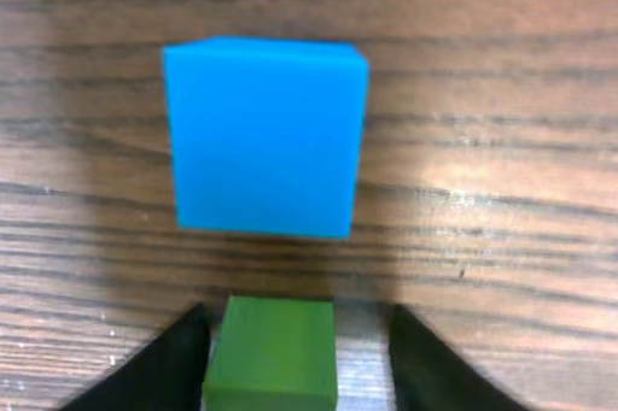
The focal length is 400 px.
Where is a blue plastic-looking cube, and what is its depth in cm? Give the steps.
Location: (268, 95)
Opposite edges: (170, 130), (359, 142)
Size in pixels = sqrt((359 - 170)^2 + (142 - 130)^2) = 189 px
Actual size: about 2.7 cm
Distance from the camera = focal length * actual size / size in pixels = 400 * 2.7 / 189 = 5.7 cm
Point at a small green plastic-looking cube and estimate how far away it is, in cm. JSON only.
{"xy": [270, 374], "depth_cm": 7.8}
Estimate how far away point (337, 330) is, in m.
0.10
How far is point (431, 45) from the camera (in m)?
0.07
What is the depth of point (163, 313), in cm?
10.2
